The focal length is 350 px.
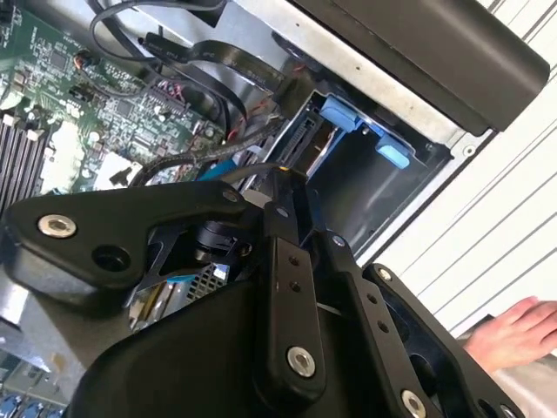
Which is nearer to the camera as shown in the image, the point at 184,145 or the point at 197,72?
the point at 197,72

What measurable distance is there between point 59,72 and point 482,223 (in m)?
0.418

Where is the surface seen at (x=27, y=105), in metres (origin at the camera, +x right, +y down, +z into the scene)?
(-0.218, -0.089, 0.297)

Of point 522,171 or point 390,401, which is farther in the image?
point 522,171

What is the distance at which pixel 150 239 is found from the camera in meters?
0.085

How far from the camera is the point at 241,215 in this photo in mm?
112

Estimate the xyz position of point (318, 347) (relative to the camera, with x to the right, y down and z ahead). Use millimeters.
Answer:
(8, 29, 71)

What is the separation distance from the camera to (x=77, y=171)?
325 mm

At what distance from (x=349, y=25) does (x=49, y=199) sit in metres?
0.113

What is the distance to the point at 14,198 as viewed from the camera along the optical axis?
340 mm

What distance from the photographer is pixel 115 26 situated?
0.895ft

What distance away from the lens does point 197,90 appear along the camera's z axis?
28.7cm

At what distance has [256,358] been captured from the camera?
0.068m

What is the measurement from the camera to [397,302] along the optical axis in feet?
0.356

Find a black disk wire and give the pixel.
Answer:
(184, 158)

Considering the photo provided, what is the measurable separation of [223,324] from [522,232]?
38.7cm

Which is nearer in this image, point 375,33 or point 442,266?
point 375,33

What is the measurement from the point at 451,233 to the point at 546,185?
95 millimetres
